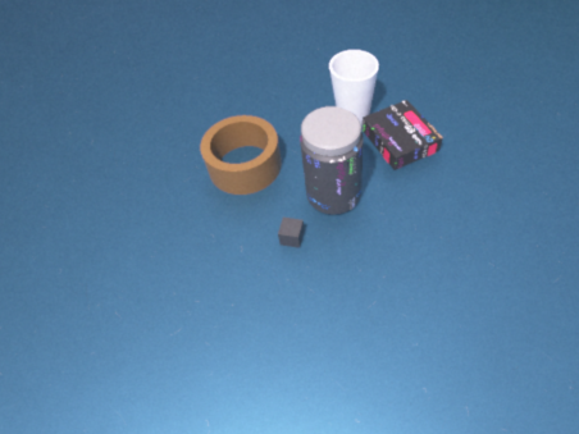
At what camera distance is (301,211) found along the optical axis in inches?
23.84

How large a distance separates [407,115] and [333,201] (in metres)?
0.186

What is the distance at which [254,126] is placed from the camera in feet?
2.107

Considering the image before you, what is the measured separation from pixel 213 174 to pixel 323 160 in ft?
0.568

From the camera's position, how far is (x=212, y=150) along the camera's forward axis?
0.632 m

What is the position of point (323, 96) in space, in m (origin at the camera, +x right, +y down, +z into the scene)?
(0.054, -0.189, 0.727)

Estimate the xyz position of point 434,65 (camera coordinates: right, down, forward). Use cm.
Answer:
(23.9, -25.0, 74.5)

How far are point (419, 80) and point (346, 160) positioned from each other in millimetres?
305

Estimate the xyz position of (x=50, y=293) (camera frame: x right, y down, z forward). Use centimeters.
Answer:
(-27.3, 8.7, 57.6)

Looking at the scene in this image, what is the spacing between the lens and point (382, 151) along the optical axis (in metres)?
0.639

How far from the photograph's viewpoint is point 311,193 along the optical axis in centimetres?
57.7

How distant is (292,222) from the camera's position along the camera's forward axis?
56.8 cm

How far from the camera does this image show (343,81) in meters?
0.609

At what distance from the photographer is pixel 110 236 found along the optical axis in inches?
24.19

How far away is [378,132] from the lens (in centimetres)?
63.4

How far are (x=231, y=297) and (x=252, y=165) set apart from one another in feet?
0.537

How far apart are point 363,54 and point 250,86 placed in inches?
8.03

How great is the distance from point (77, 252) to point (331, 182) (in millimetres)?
323
